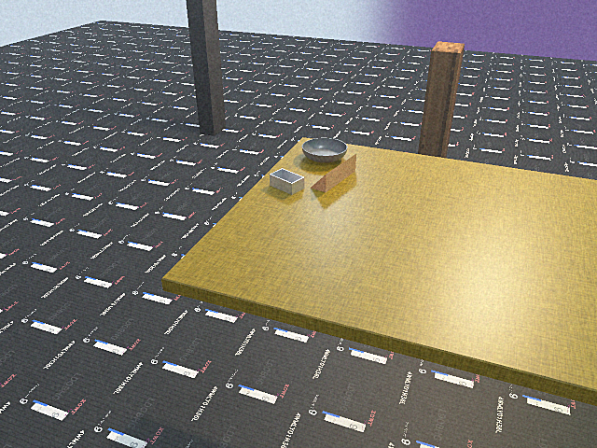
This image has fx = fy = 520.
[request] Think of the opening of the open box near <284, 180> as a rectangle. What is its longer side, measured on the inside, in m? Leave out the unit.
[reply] 0.067
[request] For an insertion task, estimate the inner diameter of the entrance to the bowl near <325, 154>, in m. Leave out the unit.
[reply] 0.113
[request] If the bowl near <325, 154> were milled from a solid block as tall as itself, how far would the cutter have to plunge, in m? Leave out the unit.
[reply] 0.023
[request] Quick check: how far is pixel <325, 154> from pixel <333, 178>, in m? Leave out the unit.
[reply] 0.171
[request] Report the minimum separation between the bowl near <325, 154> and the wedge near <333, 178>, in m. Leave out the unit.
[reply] 0.020
